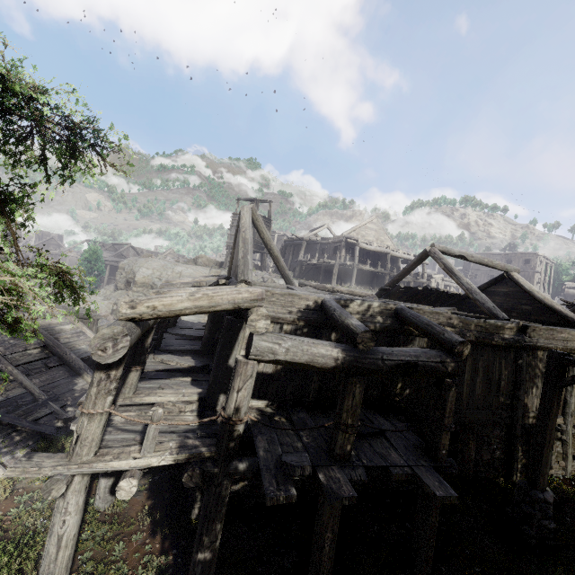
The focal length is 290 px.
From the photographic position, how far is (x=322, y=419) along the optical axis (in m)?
7.20

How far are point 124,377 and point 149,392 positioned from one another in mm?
731

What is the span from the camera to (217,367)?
7195mm

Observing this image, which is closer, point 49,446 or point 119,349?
point 119,349

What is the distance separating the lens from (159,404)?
273 inches

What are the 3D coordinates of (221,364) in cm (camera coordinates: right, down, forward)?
(-165, 191, 716)

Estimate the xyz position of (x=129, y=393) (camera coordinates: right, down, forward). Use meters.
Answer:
(-3.87, 2.61, 7.06)

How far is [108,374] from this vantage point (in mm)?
4816

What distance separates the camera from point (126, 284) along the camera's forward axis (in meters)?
30.7

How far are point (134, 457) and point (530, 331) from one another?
11911 mm

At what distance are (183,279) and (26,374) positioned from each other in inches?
270

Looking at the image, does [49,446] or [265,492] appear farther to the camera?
[49,446]

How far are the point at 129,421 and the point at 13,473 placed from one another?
206 centimetres

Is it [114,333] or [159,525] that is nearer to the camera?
[114,333]

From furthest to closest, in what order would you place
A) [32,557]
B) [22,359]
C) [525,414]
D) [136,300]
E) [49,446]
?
[22,359] > [525,414] > [49,446] > [32,557] > [136,300]

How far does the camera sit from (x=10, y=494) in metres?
7.14

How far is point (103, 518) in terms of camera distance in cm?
678

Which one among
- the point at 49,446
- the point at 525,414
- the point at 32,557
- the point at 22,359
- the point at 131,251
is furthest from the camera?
the point at 131,251

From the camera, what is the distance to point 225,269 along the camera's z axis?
29.1m

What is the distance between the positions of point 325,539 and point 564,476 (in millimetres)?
10056

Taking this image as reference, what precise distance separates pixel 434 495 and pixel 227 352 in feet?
16.7

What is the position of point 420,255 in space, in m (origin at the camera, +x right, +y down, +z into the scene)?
(6.77, -1.62, 14.59)

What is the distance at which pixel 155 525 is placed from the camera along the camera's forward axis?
674cm
